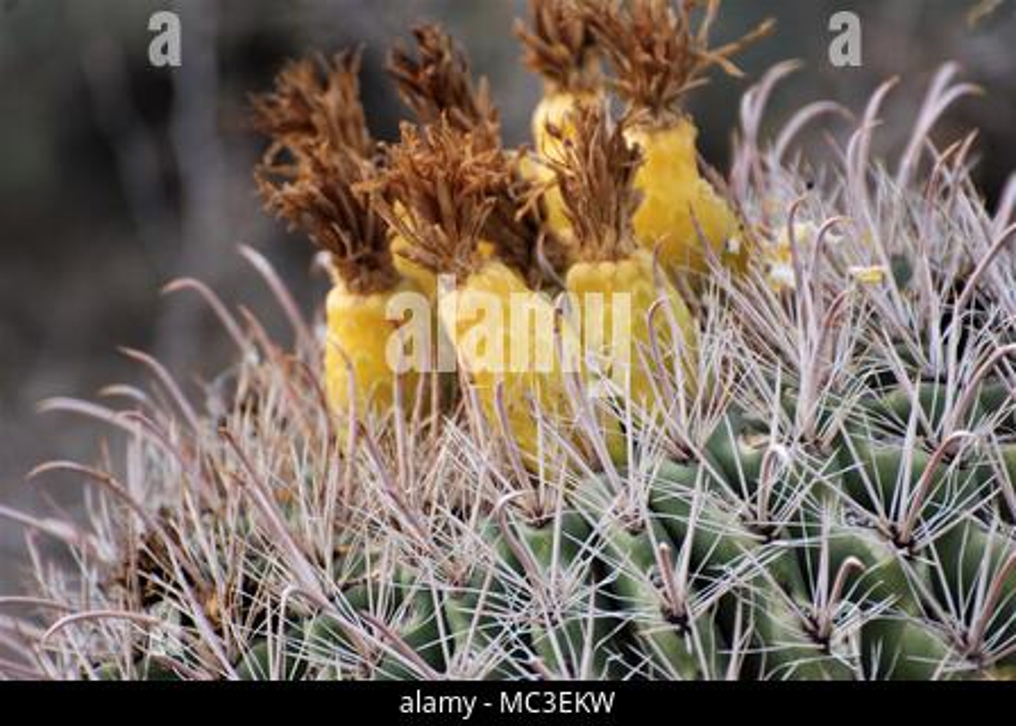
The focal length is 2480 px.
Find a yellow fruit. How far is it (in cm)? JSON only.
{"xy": [511, 355], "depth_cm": 45.7}
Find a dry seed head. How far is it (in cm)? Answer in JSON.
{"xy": [441, 193], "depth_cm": 45.5}
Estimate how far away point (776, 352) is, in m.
0.47
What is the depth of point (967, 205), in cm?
49.5
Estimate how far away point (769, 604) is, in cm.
42.3
